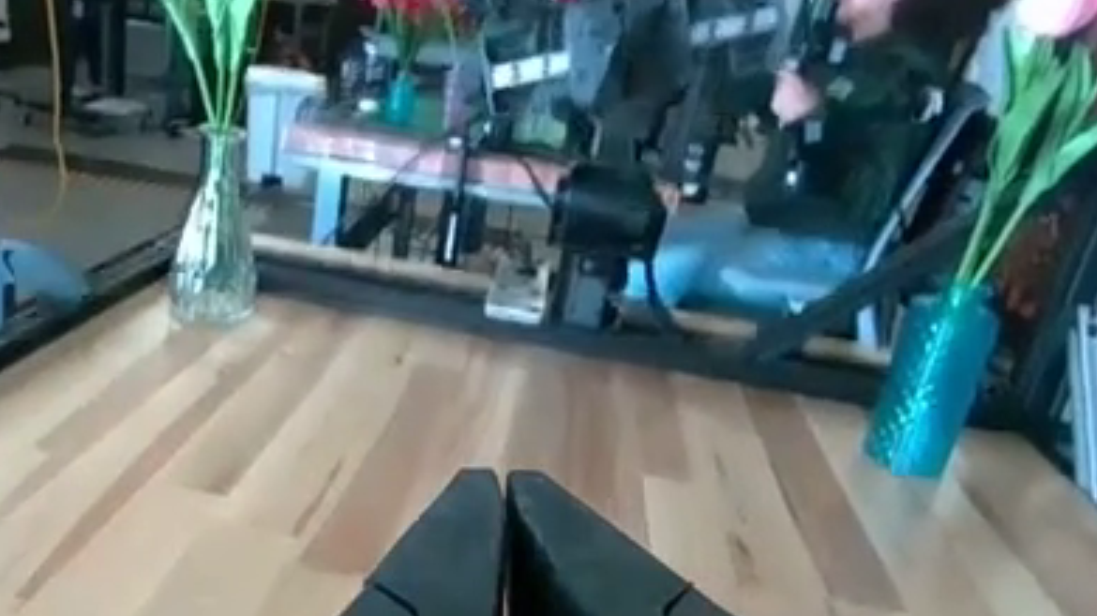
<question>how big is the blue vase at [946, 336] lengthwise</question>
<answer>0.4 ft</answer>
<question>Estimate the distance from the camera to the teal vase at [403, 94].</question>
<answer>7.3 ft</answer>
<question>How far is the teal vase at [403, 94] to the blue vase at [946, 336]?</question>
<answer>5.8 ft</answer>
<question>At what distance from the camera does the blue vase at [946, 336] appear?</question>
<answer>2.0 ft</answer>
